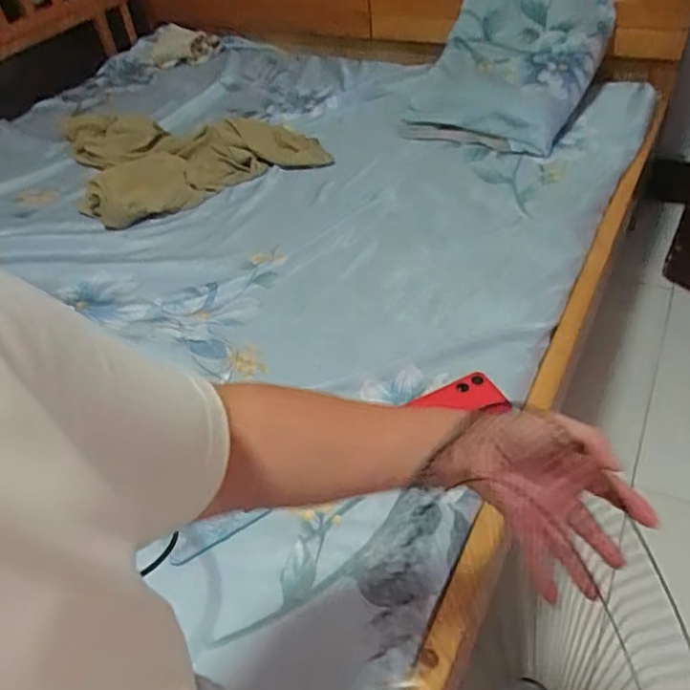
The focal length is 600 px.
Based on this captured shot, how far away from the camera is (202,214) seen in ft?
3.89

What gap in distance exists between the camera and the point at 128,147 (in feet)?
4.33

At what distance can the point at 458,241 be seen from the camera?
102.1cm

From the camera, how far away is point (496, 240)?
1028 millimetres

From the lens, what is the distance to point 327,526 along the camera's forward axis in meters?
0.66

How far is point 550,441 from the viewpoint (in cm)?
41.6

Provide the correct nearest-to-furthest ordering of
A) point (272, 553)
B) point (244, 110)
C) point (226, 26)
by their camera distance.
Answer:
point (272, 553), point (244, 110), point (226, 26)

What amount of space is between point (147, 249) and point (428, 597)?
79.1 centimetres

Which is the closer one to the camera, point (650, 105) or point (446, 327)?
point (446, 327)

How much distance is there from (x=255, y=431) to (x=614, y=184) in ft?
3.14

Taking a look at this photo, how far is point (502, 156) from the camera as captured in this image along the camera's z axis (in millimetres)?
1213

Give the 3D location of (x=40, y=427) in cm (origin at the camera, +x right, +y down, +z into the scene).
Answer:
(-10.2, 2.8, 20.1)

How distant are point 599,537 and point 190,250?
0.84 meters

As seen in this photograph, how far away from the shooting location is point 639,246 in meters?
1.48

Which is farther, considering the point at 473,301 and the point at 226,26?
the point at 226,26

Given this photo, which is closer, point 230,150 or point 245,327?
point 245,327

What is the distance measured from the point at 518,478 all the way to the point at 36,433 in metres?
0.34

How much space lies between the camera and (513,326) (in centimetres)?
85.6

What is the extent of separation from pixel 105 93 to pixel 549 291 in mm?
1361

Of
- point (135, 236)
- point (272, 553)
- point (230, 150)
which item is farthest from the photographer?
point (230, 150)

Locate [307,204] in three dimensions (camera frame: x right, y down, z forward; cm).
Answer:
(-7.4, -27.5, 117.0)

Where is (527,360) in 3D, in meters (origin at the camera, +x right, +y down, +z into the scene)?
(0.247, 0.021, 0.815)

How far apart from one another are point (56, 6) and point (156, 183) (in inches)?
32.70
